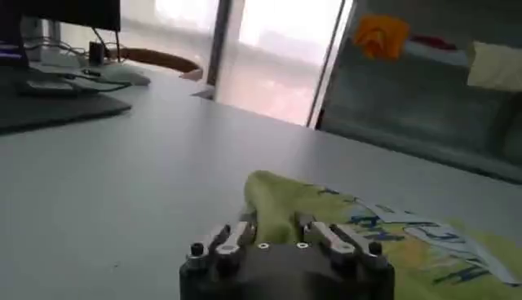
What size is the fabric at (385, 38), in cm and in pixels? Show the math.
True size ≈ 17.7 cm
Edge pixels: (358, 28), (402, 45)
Size in pixels = √((402 − 358)² + (45 − 28)²) = 47 px
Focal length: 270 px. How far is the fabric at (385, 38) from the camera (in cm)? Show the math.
Distance = focal length × true size / size in pixels = 270 × 17.7 / 47 = 101.7 cm
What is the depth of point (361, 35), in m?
1.020
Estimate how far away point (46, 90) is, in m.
0.378
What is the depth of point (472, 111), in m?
1.372
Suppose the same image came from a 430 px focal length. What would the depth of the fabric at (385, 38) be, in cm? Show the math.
Distance = focal length × true size / size in pixels = 430 × 17.7 / 47 = 161.9 cm
